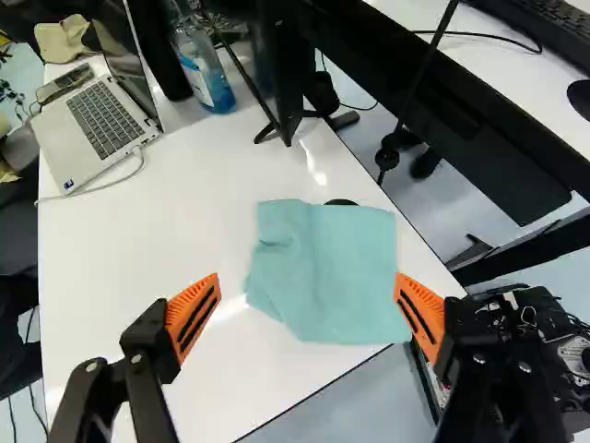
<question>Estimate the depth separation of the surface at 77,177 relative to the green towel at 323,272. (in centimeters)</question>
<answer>10.8 cm</answer>
